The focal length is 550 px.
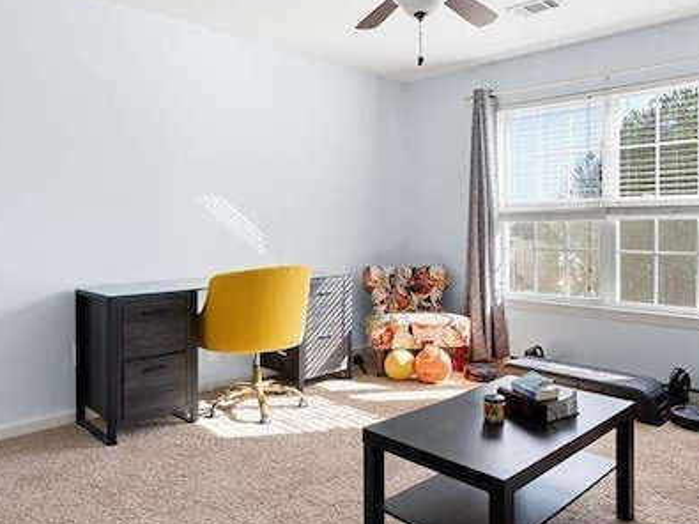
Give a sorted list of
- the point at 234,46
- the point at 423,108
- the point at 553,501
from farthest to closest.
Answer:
the point at 423,108, the point at 234,46, the point at 553,501

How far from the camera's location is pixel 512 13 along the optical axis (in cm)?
331

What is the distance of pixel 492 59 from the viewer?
4.27 meters

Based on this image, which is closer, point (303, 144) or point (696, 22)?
point (696, 22)

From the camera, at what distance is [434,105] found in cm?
480

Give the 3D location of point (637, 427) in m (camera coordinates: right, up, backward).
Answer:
(1.63, -0.93, -3.03)

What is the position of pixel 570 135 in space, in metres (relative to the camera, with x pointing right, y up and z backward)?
(1.67, 0.95, -3.95)

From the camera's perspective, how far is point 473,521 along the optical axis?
180 cm

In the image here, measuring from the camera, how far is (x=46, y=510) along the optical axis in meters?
2.32

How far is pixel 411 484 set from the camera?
2421 mm

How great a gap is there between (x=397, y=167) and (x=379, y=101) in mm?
620

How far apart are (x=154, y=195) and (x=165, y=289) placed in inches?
28.4

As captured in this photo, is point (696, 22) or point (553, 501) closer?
point (553, 501)

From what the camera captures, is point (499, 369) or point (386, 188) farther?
point (386, 188)

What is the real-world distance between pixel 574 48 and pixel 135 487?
3875 mm

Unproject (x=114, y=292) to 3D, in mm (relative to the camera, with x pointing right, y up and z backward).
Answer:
(-1268, -161, -3076)

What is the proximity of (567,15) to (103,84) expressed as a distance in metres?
2.91

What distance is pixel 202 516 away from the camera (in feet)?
7.38

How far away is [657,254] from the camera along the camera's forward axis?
3561mm

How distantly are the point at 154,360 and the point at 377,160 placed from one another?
2.66 meters

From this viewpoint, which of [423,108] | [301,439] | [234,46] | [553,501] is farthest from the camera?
[423,108]

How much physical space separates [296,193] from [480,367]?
1.94m

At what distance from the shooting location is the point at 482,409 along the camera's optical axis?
205 cm
